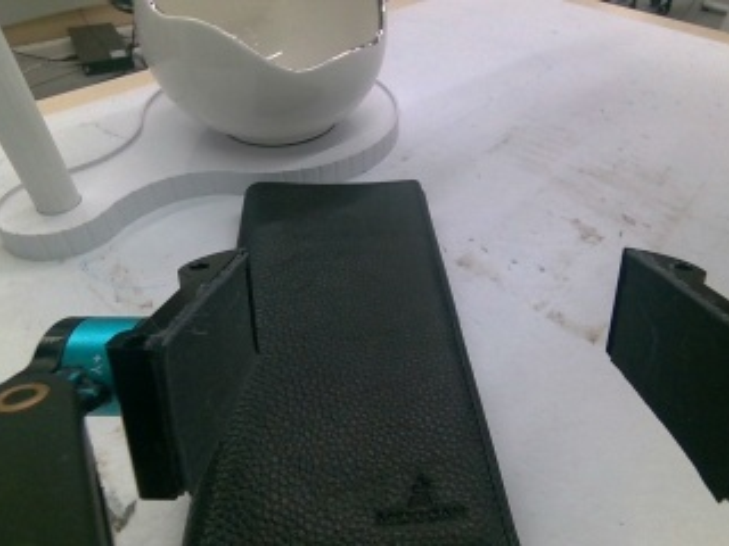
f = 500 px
Q: What is the depth value of the surface at x=53, y=133? (Unit: cm) Roughly is fine.
A: Around 33 cm.
Q: Work out how far the case near x=363, y=376 is from the camera's viewpoint. (Unit: cm) Roughly is fine.
A: Around 18 cm.
Q: If you stretched a string from the surface at x=249, y=383 straight to the case near x=363, y=376, how long would it be? (Unit: cm) Roughly is fine.
A: Around 4 cm.
Q: please estimate depth for the surface at x=600, y=440
(Unit: cm) Roughly is fine.
A: Around 18 cm.
Q: What depth would a depth sensor at the camera report for the surface at x=465, y=465? (Unit: cm) Roughly is fine.
A: Around 15 cm.
Q: Estimate the camera's range to the surface at x=572, y=128. (Unit: cm) Roughly is fine.
A: Around 35 cm.
Q: How much distance separates the camera from the surface at x=541, y=492? (Unit: cm) Roughly is fine.
A: Around 16 cm.
